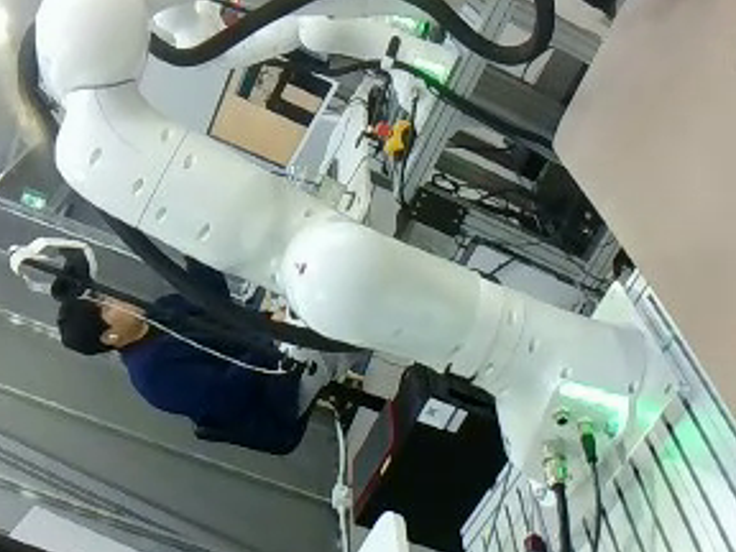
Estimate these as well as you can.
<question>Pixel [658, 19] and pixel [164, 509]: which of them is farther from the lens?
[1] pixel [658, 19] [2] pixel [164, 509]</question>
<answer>[2]</answer>
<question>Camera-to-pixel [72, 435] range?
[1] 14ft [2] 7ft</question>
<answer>[1]</answer>
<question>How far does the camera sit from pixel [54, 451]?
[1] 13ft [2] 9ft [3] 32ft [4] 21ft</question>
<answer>[1]</answer>
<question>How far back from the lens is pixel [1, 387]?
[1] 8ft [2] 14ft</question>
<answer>[2]</answer>
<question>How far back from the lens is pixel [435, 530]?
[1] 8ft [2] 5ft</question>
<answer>[1]</answer>
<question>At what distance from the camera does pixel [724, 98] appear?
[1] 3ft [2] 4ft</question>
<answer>[1]</answer>
